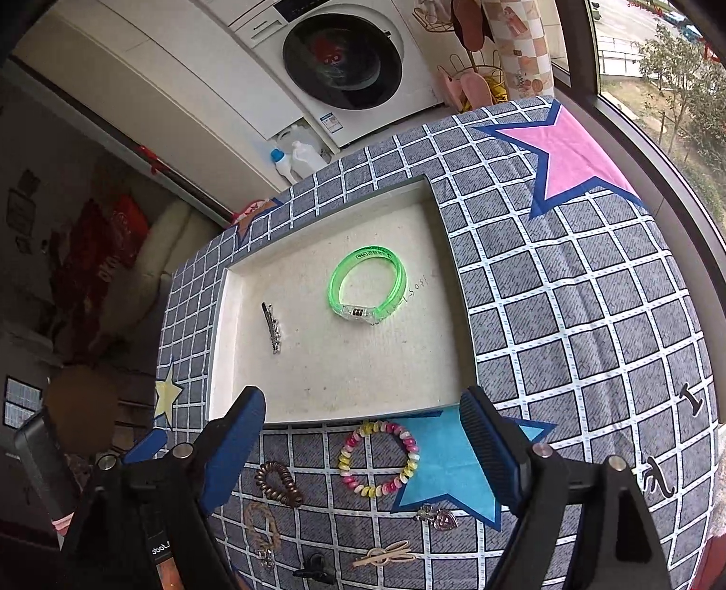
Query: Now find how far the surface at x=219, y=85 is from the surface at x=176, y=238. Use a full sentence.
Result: The distance of the surface at x=176, y=238 from the surface at x=219, y=85 is about 72.6cm.
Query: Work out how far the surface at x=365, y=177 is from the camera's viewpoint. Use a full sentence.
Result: The depth of the surface at x=365, y=177 is 35.0cm.
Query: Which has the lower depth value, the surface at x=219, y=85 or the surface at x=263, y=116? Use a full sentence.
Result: From the camera's viewpoint, the closer of the surface at x=219, y=85 and the surface at x=263, y=116 is the surface at x=219, y=85.
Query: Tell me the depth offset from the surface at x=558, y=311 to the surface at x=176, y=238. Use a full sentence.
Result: Relative to the surface at x=558, y=311, the surface at x=176, y=238 is further back by 90.7cm.
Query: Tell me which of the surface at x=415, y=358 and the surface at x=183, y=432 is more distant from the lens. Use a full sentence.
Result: Out of the surface at x=415, y=358 and the surface at x=183, y=432, the one further from the camera is the surface at x=183, y=432.
